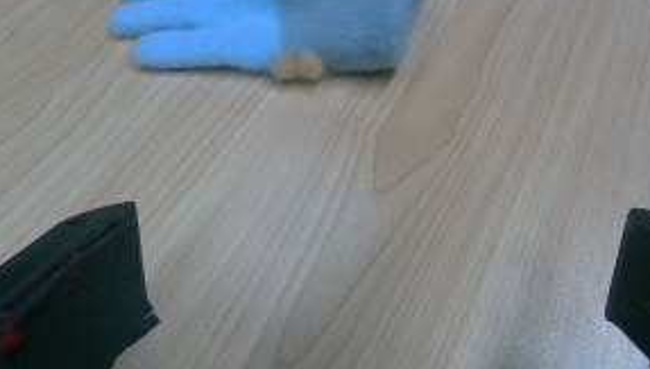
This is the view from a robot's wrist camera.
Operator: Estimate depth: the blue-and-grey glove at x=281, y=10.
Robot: 0.190 m
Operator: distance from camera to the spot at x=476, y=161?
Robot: 0.154 m
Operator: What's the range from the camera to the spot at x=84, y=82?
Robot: 0.192 m
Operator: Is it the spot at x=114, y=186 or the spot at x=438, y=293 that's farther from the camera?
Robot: The spot at x=114, y=186
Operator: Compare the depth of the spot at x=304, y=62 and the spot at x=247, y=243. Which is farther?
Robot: The spot at x=304, y=62
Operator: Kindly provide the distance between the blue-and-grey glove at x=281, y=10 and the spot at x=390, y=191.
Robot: 0.087 m
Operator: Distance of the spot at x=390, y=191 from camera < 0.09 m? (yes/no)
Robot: No
